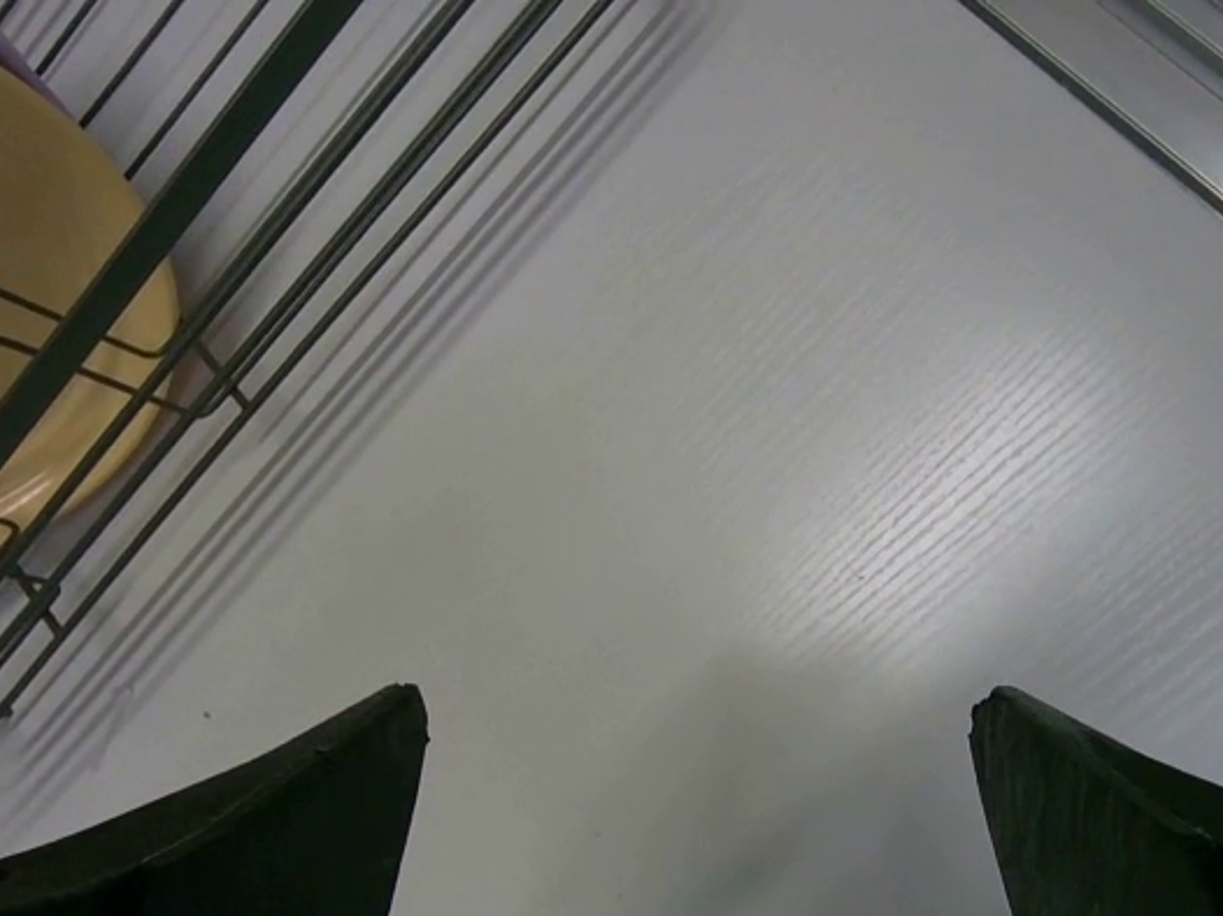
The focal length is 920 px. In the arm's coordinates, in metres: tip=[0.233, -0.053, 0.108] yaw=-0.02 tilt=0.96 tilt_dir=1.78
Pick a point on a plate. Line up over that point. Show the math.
Plate: at (43, 203)
Going straight down, the gripper lands at: (828, 670)
Offset right in the picture ≈ -0.211 m
Offset up in the picture ≈ 0.135 m
Picture right, in the arm's axes = (cos(yaw), sin(yaw)) = (cos(-0.02), sin(-0.02)) = (1.000, -0.020)
Picture up, in the arm's axes = (-sin(yaw), cos(yaw)) = (0.020, 1.000)
Move = offset right × picture right + offset up × picture up = -0.211 × (1.000, -0.020) + 0.135 × (0.020, 1.000) = (-0.208, 0.139) m
Goal = tip + move = (0.233, -0.053) + (-0.208, 0.139) = (0.025, 0.086) m
Length of the move = √((-0.208)² + 0.139²) = 0.250 m
Lined up before moving (within 0.02 m)? 0.250 ≥ 0.02, so no
